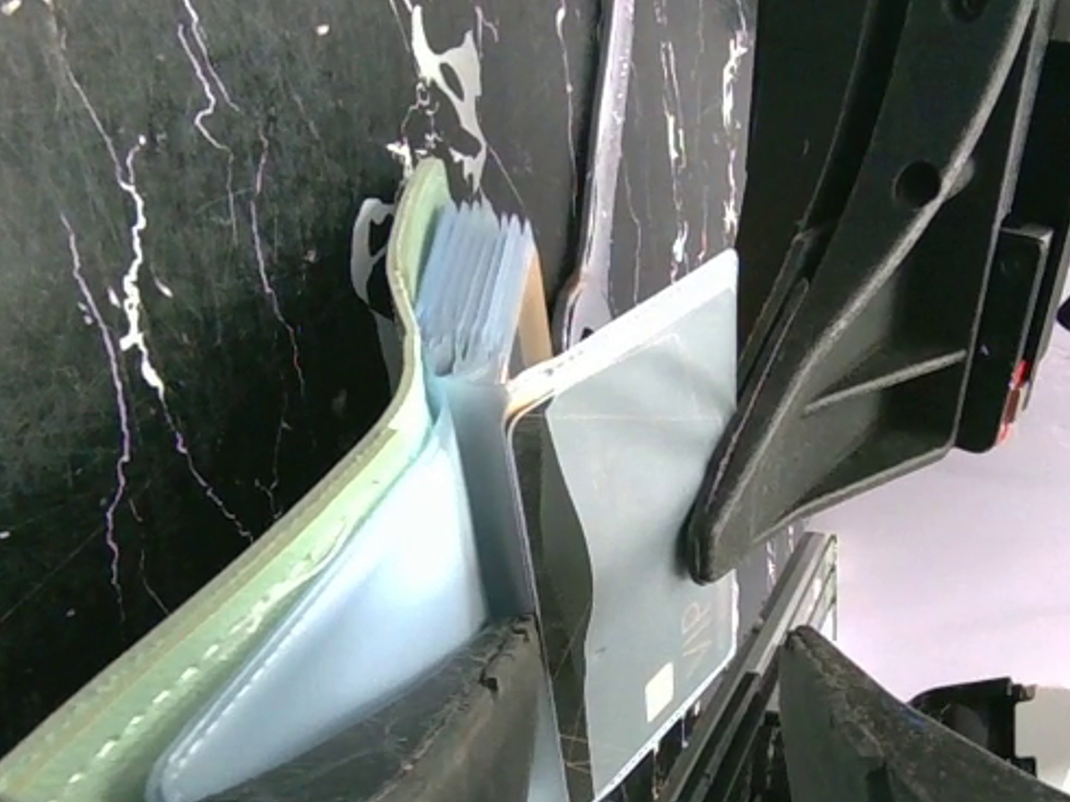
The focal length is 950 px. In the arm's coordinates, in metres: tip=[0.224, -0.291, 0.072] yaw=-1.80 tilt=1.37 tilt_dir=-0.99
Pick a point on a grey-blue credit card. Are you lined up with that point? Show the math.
Grey-blue credit card: pixel (639, 476)
Spot straight below the gripper: (590, 635)
Offset right in the image ≈ 0.001 m
Offset up in the image ≈ 0.025 m
Image right, in the arm's axes = (cos(yaw), sin(yaw)) = (cos(-1.80), sin(-1.80)) = (-0.227, -0.974)
Image up, in the arm's axes = (-sin(yaw), cos(yaw)) = (0.974, -0.227)
Move = offset right × image right + offset up × image up = 0.001 × (-0.227, -0.974) + 0.025 × (0.974, -0.227) = (0.024, -0.007) m
New position = tip + move = (0.224, -0.291) + (0.024, -0.007) = (0.248, -0.298) m
Distance to move = √(0.024² + (-0.007)²) = 0.025 m
Lined up (within 0.02 m)? 0.025 ≥ 0.02, so no
